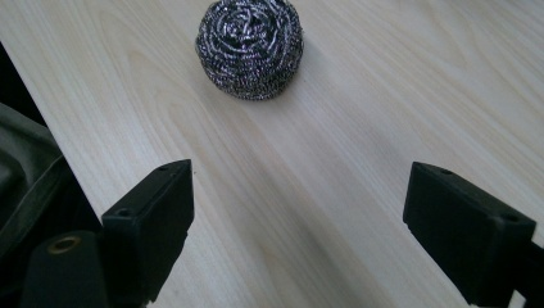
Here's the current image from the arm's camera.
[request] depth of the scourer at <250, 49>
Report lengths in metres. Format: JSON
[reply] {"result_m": 0.144}
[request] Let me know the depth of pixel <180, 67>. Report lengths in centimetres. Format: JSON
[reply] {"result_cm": 18.6}
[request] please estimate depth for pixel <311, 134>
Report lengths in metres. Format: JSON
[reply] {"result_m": 0.172}
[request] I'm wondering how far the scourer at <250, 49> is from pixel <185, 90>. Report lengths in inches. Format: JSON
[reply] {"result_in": 2.4}
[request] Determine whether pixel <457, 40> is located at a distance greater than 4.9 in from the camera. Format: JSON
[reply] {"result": true}
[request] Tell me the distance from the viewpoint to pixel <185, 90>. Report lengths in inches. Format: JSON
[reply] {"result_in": 7.2}
